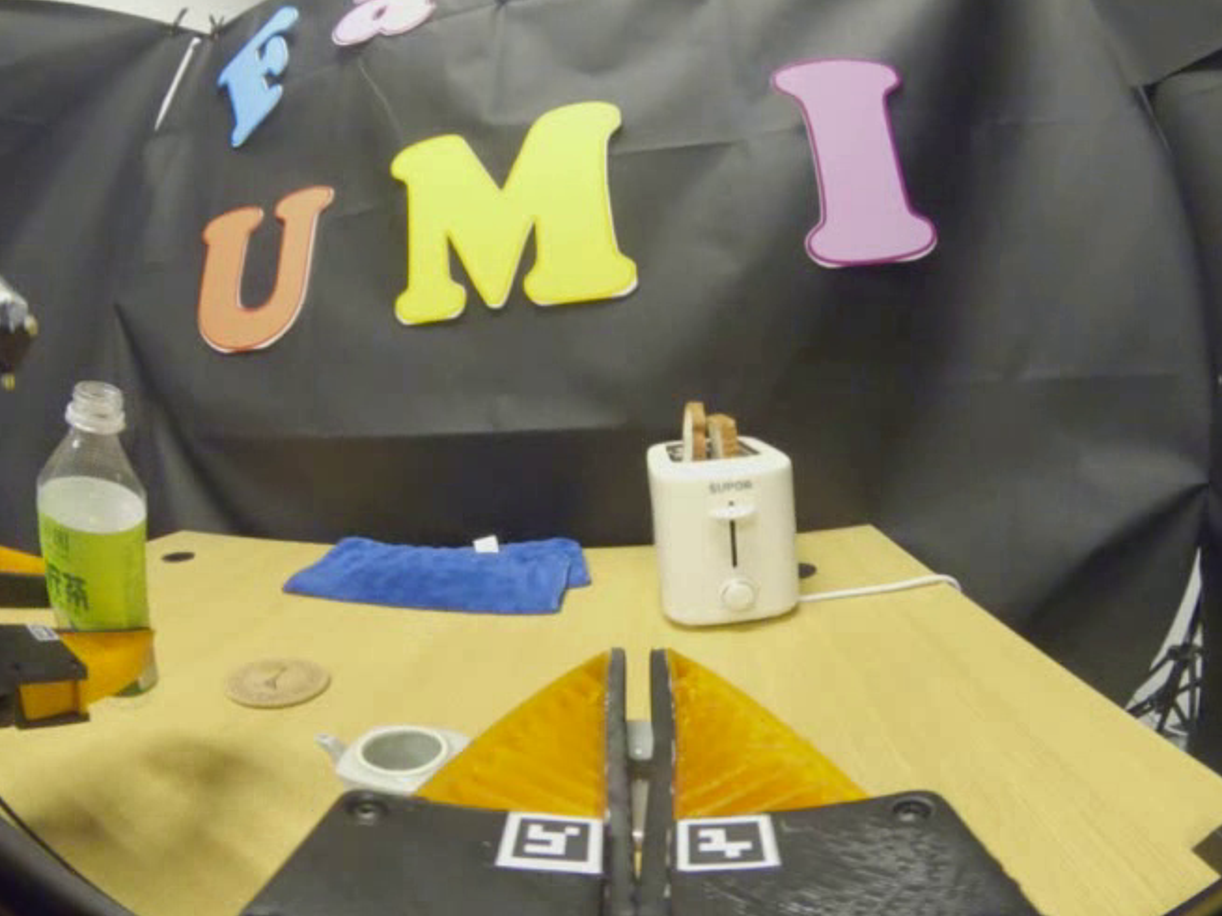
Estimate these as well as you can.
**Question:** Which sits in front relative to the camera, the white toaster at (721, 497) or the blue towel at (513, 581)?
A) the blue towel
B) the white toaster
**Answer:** B

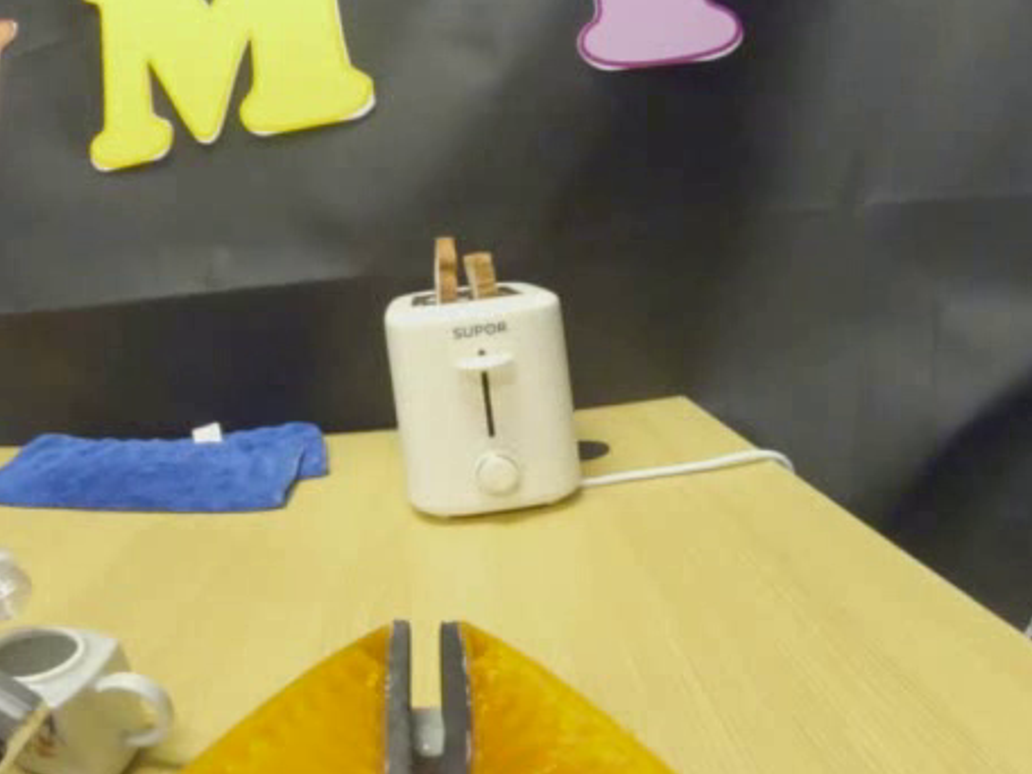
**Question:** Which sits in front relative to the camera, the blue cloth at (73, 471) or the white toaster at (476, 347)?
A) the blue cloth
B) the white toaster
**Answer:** B

